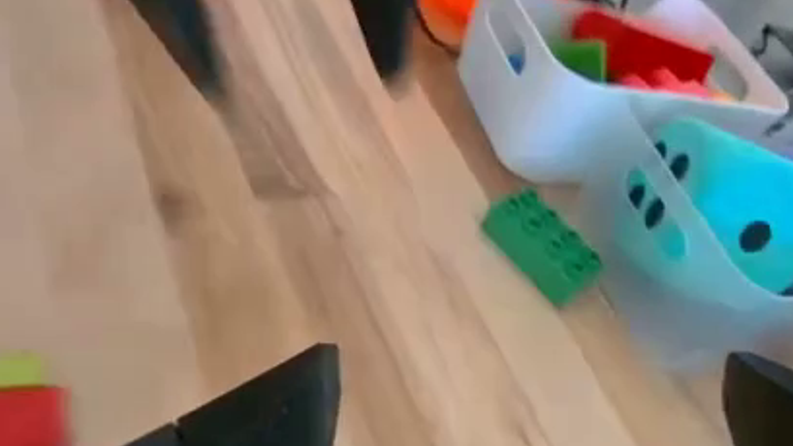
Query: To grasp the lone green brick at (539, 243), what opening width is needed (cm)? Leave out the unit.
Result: 3.7
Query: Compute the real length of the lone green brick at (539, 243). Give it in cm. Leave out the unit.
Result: 6.7
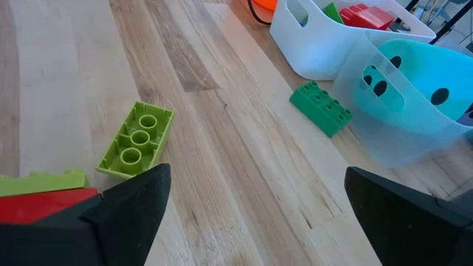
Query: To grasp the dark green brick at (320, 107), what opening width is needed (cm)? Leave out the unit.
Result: 3.6
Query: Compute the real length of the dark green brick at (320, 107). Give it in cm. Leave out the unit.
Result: 6.4
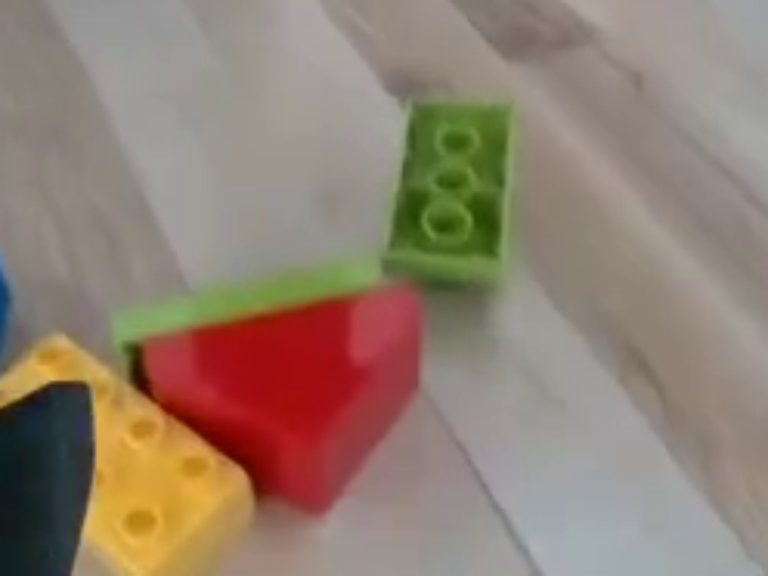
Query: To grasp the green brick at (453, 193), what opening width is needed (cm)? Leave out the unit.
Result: 3.0
